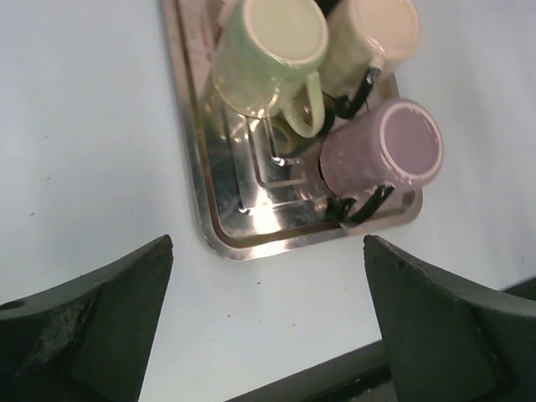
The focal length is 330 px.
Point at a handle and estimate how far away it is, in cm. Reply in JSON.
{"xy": [347, 108], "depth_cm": 33.1}
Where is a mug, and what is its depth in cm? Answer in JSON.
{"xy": [272, 46], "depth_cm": 24.7}
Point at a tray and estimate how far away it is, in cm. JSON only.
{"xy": [263, 194], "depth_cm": 32.1}
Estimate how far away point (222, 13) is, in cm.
31.6
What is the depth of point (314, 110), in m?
0.291
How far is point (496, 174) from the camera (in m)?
0.443
